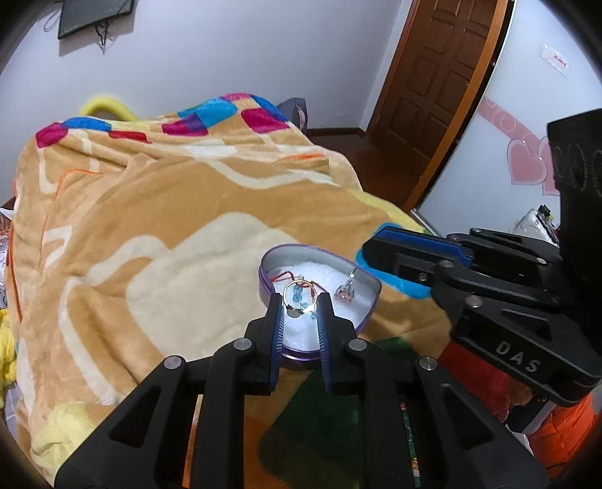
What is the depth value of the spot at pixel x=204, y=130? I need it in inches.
20.2 in
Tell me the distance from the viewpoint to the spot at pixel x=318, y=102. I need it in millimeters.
1502 mm
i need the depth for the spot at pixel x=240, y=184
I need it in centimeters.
26.2 cm
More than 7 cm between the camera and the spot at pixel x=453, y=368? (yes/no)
yes
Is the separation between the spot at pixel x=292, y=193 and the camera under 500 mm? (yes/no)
yes
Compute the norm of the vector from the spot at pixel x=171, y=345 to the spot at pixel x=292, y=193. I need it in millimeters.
218 mm
